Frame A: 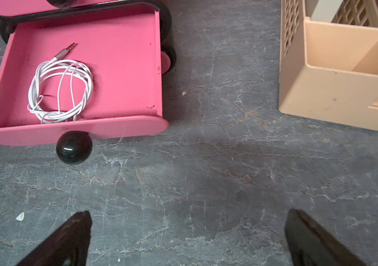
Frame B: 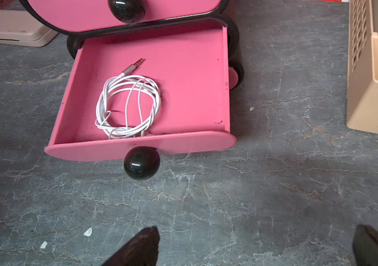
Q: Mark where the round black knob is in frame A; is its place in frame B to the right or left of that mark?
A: right
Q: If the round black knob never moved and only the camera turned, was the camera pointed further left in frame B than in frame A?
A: yes
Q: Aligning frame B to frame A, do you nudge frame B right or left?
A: left
